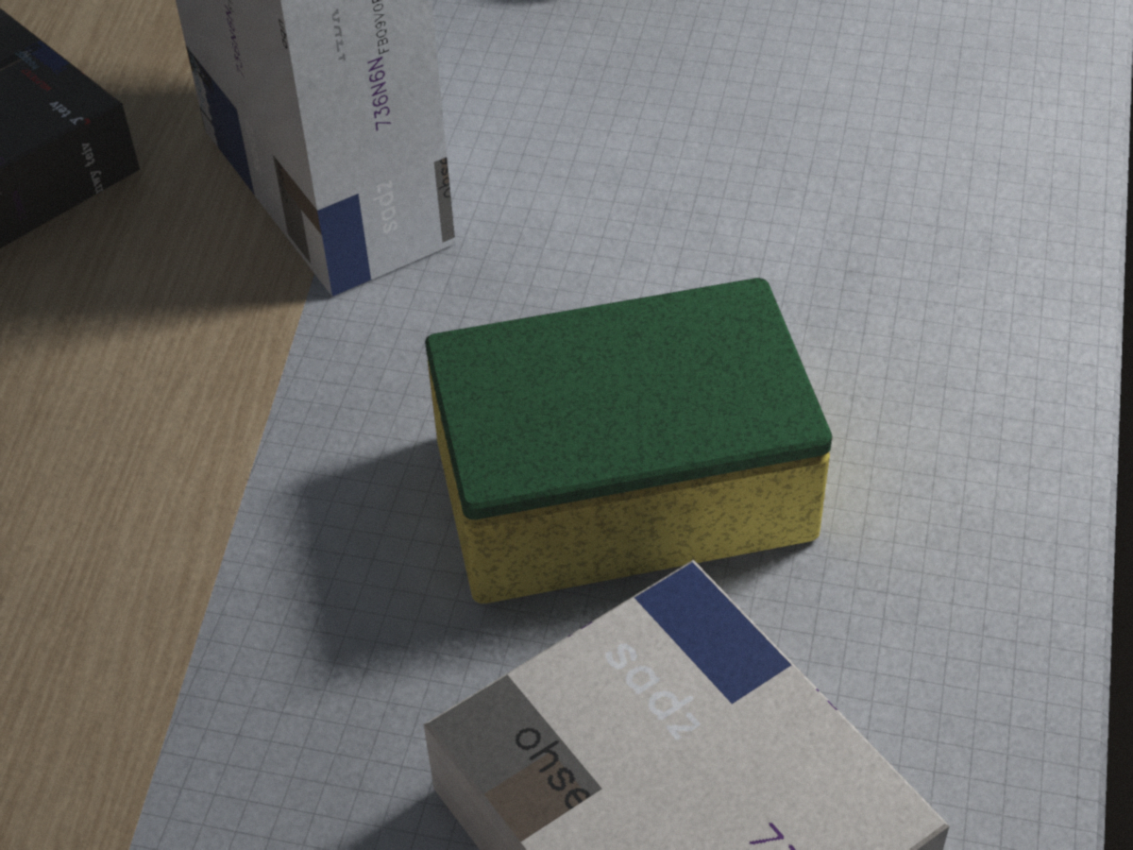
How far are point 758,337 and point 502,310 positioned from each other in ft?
0.311

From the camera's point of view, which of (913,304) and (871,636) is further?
(913,304)

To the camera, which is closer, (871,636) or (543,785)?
(543,785)

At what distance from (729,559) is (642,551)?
0.026 m

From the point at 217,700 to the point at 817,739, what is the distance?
146mm

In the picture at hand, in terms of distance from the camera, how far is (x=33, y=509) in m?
0.475

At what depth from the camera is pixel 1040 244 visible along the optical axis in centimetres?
53.2

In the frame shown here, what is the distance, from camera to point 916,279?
524 millimetres

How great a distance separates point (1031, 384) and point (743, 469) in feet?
0.358

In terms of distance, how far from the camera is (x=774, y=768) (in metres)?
0.385

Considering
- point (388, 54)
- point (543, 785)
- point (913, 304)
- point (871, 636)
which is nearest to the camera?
point (543, 785)

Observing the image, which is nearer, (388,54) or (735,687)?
(735,687)

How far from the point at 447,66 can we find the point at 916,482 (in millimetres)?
224

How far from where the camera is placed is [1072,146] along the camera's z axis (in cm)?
56.1

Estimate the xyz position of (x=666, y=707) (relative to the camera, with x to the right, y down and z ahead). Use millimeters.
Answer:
(22, 62, 395)

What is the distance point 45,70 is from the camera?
1.818 feet

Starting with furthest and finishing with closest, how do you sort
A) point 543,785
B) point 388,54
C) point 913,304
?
point 913,304, point 388,54, point 543,785

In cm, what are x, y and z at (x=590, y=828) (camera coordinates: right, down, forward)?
(0.5, 8.4, 37.6)

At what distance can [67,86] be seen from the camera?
549 mm

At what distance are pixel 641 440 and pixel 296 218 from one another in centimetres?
14.6

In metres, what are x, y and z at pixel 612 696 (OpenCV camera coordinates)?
(0.010, 0.060, 0.398)

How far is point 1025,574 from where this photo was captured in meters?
0.453

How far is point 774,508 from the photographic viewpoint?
1.461 feet
